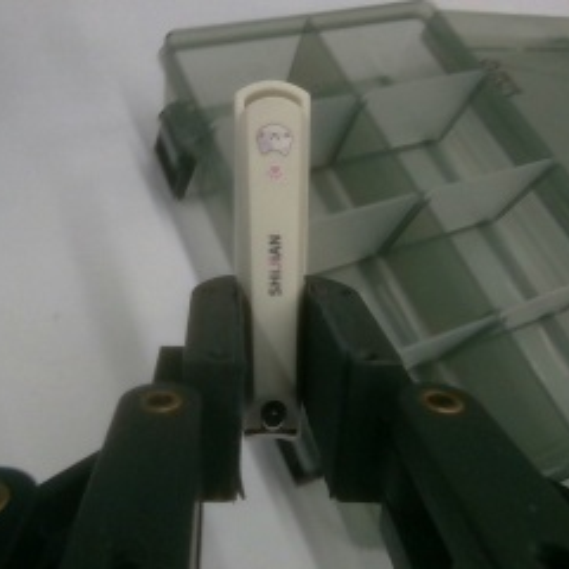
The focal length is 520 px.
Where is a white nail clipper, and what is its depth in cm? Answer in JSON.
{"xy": [269, 100], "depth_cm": 8.5}
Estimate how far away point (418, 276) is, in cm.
19.5
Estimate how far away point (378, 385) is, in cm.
7.0
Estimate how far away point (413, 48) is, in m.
0.243
